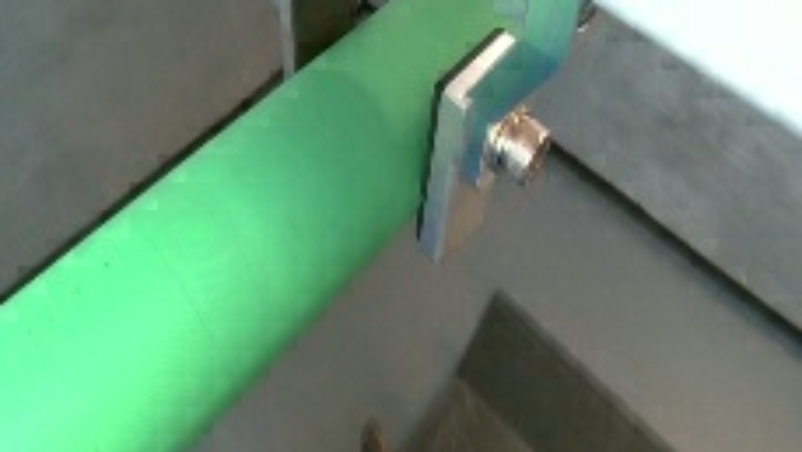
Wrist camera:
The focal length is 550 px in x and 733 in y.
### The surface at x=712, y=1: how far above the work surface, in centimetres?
Its height is 23.4 cm.

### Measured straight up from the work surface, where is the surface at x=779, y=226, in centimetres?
Its height is 3.1 cm.

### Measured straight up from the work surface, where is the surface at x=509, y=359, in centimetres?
Its height is 2.4 cm.

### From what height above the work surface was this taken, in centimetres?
It's 26.8 cm up.

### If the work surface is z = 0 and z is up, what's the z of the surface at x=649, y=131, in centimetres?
It's 3.3 cm up.

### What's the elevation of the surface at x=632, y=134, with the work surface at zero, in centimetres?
Its height is 2.8 cm.

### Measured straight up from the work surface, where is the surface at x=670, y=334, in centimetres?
It's 0.0 cm up.

